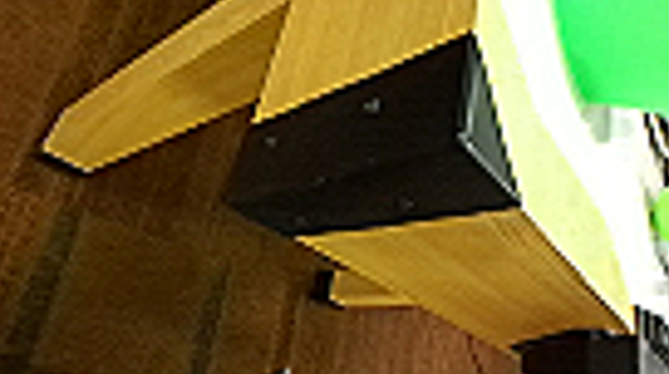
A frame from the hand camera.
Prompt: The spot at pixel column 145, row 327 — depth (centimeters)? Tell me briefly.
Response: It's roughly 85.6 cm from the lens.

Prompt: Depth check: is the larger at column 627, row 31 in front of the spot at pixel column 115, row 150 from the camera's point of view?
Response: Yes

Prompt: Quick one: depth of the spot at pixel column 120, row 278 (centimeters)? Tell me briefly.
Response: Looks like 83.9 cm.

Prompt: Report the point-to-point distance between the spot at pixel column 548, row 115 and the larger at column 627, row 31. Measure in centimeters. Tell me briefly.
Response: roughly 9.4 cm

